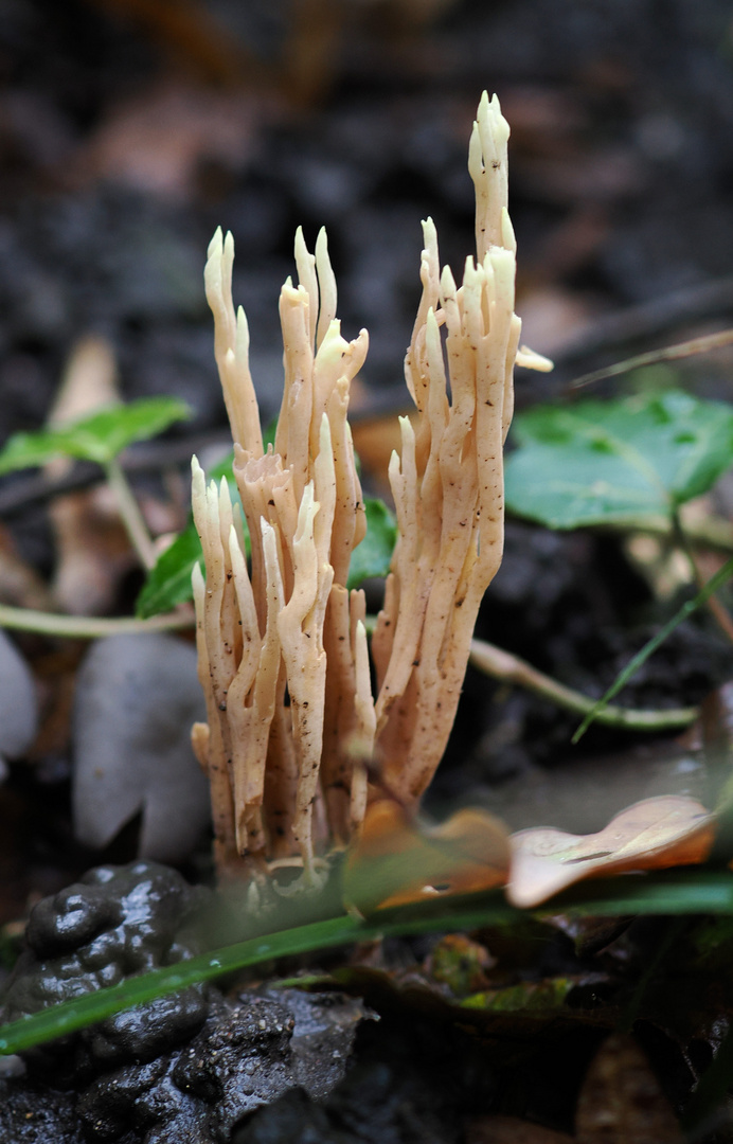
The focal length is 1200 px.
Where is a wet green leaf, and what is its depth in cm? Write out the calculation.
Location: (189, 553)
Edges: (149, 571), (394, 532)
Size in pixels = sqrt((394 - 149)^2 + (571 - 532)^2) = 248 px
True size ≈ 2.9 cm
Depth = focal length * true size / size in pixels = 1200 * 2.9 / 248 = 14.0 cm
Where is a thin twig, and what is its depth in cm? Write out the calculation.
Location: (570, 697)
Edges: (471, 656), (689, 725)
Size in pixels = sqrt((689 - 471)^2 + (725 - 656)^2) = 229 px
True size ≈ 2.9 cm
Depth = focal length * true size / size in pixels = 1200 * 2.9 / 229 = 15.2 cm
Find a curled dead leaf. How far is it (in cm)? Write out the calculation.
Location: (609, 847)
Edges: (512, 875), (713, 820)
Size in pixels = sqrt((713 - 512)^2 + (875 - 820)^2) = 208 px
True size ≈ 1.8 cm
Depth = focal length * true size / size in pixels = 1200 * 1.8 / 208 = 10.4 cm
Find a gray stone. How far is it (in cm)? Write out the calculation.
Location: (140, 745)
Edges: (132, 635), (144, 857)
Size in pixels = sqrt((144 - 132)^2 + (857 - 635)^2) = 222 px
True size ≈ 2.6 cm
Depth = focal length * true size / size in pixels = 1200 * 2.6 / 222 = 14.1 cm
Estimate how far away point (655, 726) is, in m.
0.150
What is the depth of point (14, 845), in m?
0.147
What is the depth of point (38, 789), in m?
0.152
